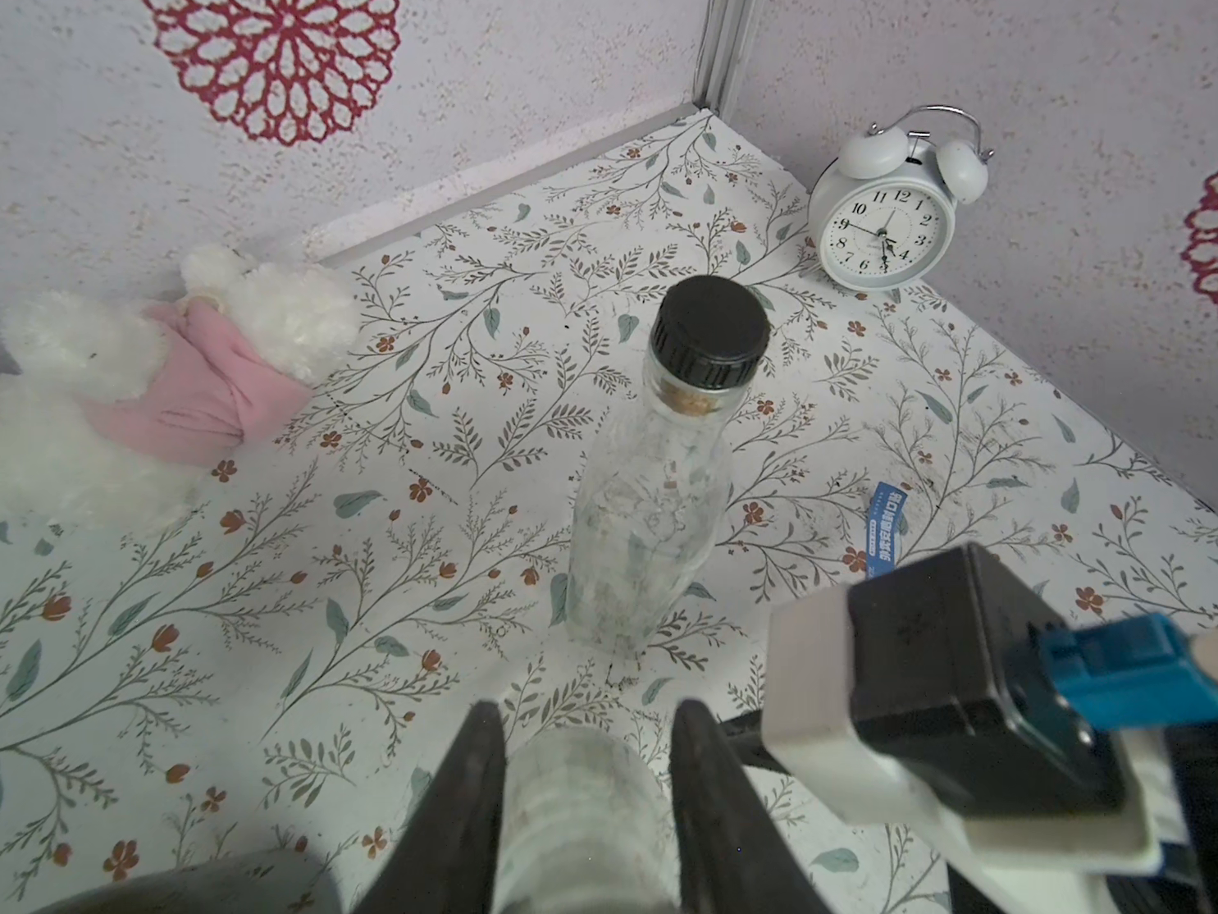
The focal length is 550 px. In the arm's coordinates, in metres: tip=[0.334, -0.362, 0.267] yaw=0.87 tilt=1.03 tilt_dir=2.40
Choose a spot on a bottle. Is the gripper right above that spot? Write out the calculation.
Bottle: at (654, 482)
Spot straight below the gripper: (595, 730)
Error right in the picture ≈ 0.023 m
Error up in the picture ≈ 0.073 m
Picture right, in the arm's axes = (cos(yaw), sin(yaw)) = (cos(0.87), sin(0.87)) = (0.645, 0.764)
Picture up, in the arm's axes = (-sin(yaw), cos(yaw)) = (-0.764, 0.645)
Move = error right · picture right + error up · picture up = 0.023 · (0.645, 0.764) + 0.073 · (-0.764, 0.645) = (-0.041, 0.065) m
Goal = tip + move = (0.334, -0.362) + (-0.041, 0.065) = (0.293, -0.297) m
Length of the move = √((-0.041)² + 0.065²) = 0.077 m
Lined up (within 0.02 m)? 0.077 ≥ 0.02, so no
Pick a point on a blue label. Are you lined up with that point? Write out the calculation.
Blue label: at (883, 543)
Spot straight below the gripper: (595, 730)
Error right in the picture ≈ 0.223 m
Error up in the picture ≈ 0.128 m
Picture right, in the arm's axes = (cos(yaw), sin(yaw)) = (cos(0.87), sin(0.87)) = (0.645, 0.764)
Picture up, in the arm's axes = (-sin(yaw), cos(yaw)) = (-0.764, 0.645)
Move = error right · picture right + error up · picture up = 0.223 · (0.645, 0.764) + 0.128 · (-0.764, 0.645) = (0.046, 0.253) m
Goal = tip + move = (0.334, -0.362) + (0.046, 0.253) = (0.380, -0.109) m
Length of the move = √(0.046² + 0.253²) = 0.257 m
Lined up (within 0.02 m)? 0.257 ≥ 0.02, so no
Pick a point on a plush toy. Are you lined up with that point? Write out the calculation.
Plush toy: at (85, 441)
Spot straight below the gripper: (595, 730)
Error right in the picture ≈ -0.268 m
Error up in the picture ≈ 0.143 m
Picture right, in the arm's axes = (cos(yaw), sin(yaw)) = (cos(0.87), sin(0.87)) = (0.645, 0.764)
Picture up, in the arm's axes = (-sin(yaw), cos(yaw)) = (-0.764, 0.645)
Move = error right · picture right + error up · picture up = -0.268 · (0.645, 0.764) + 0.143 · (-0.764, 0.645) = (-0.282, -0.113) m
Goal = tip + move = (0.334, -0.362) + (-0.282, -0.113) = (0.052, -0.475) m
Length of the move = √((-0.282)² + (-0.113)²) = 0.304 m
Lined up (within 0.02 m)? 0.304 ≥ 0.02, so no
